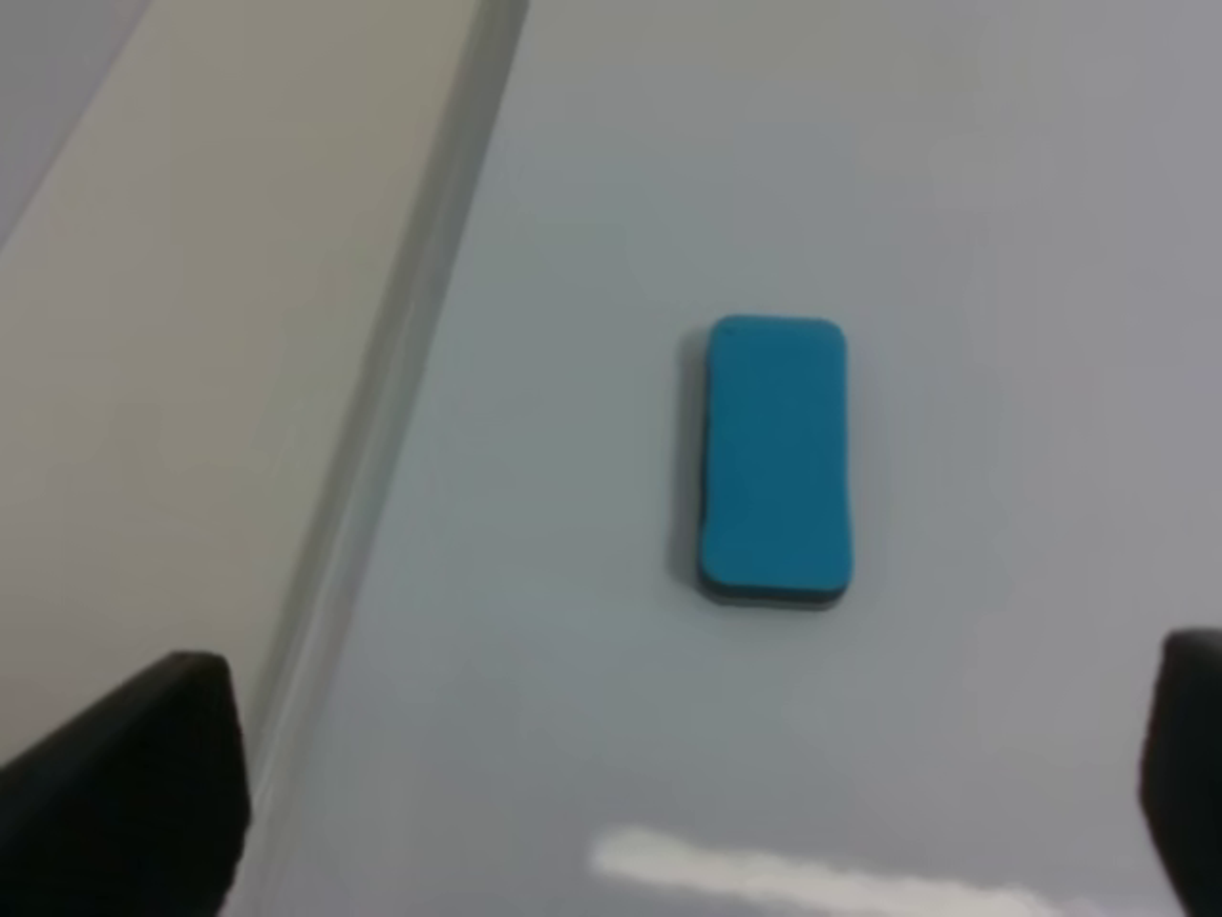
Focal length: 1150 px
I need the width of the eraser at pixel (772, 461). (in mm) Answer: Maybe 52 mm.
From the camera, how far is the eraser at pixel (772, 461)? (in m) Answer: 0.408 m, roughly.
